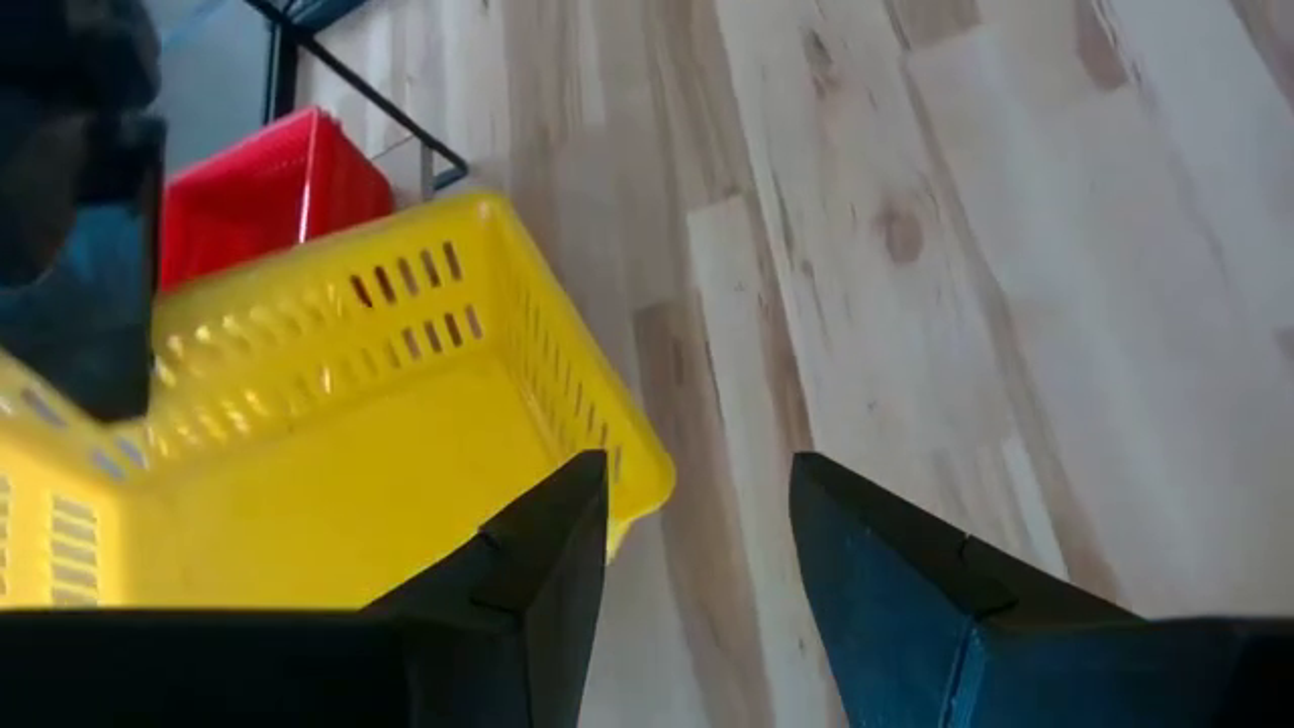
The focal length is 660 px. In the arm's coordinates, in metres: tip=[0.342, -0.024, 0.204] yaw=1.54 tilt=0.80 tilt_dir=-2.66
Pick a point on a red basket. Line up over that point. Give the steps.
Red basket: at (290, 185)
Where the gripper would land: (894, 551)
Gap right in the picture ≈ -0.341 m
Gap up in the picture ≈ 0.239 m
Picture right, in the arm's axes = (cos(yaw), sin(yaw)) = (cos(1.54), sin(1.54)) = (0.031, 1.000)
Picture up, in the arm's axes = (-sin(yaw), cos(yaw)) = (-1.000, 0.031)
Move = gap right * picture right + gap up * picture up = -0.341 * (0.031, 1.000) + 0.239 * (-1.000, 0.031) = (-0.250, -0.334) m
New position = tip + move = (0.342, -0.024) + (-0.250, -0.334) = (0.092, -0.358) m
Length of the move = sqrt((-0.250)^2 + (-0.334)^2) = 0.417 m
Lined up before moving (within 0.02 m)? 0.417 >= 0.02, so no
